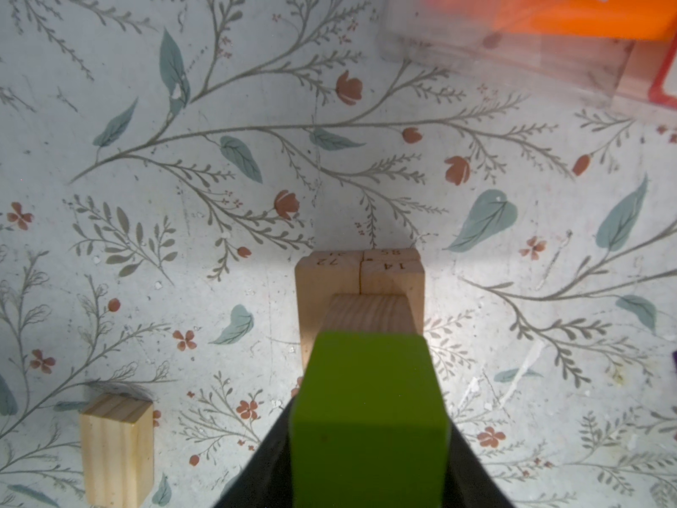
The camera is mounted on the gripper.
left/right distance from the fingertips to the tan block seen at (118, 418)
Left 12.7 cm
How far does the hand need to go straight ahead to be even with the tan block seen at (118, 418)?
3.4 cm
For the hand to aim right at the tan block seen at (118, 418), up or down according to its camera?
Down
